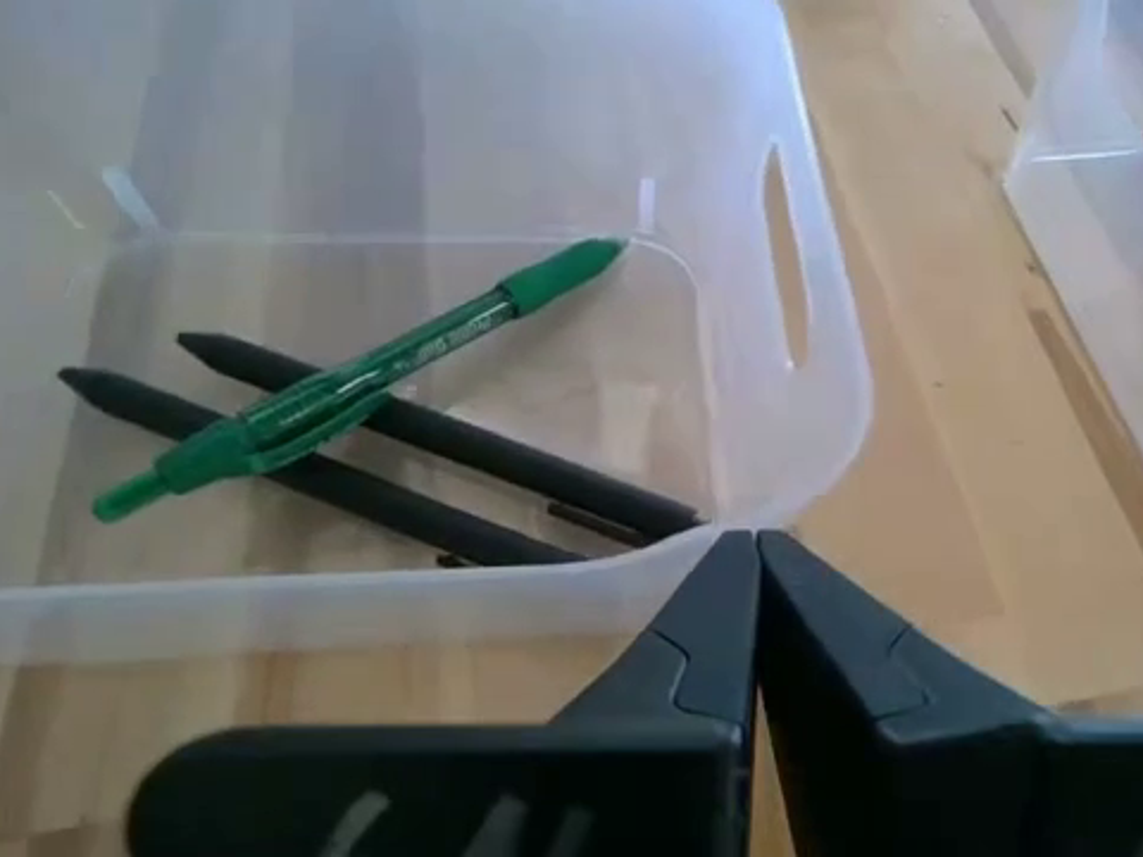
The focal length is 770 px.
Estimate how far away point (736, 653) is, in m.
0.069
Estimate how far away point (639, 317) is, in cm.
22.3
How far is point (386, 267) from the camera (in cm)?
22.4
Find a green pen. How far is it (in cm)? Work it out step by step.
Location: (365, 377)
Edge pixels: (102, 521), (621, 254)
Span in the image = √((621 - 102)² + (521 - 254)²) = 584 px
Physical span ≈ 14.6 cm
Depth = focal length × physical span / span in the image = 770 × 14.6 / 584 = 19.2 cm
